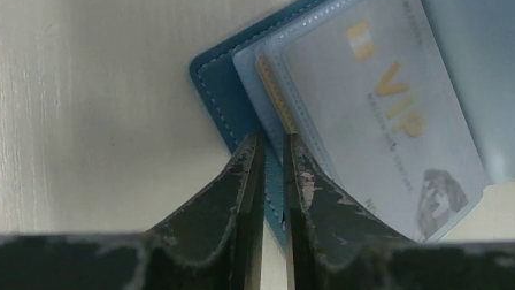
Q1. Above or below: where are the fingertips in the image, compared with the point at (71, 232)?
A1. Above.

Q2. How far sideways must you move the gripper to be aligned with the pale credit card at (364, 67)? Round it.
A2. 3 centimetres right.

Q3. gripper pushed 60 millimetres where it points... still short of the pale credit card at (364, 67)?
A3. No.

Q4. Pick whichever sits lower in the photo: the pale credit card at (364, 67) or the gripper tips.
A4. The gripper tips.

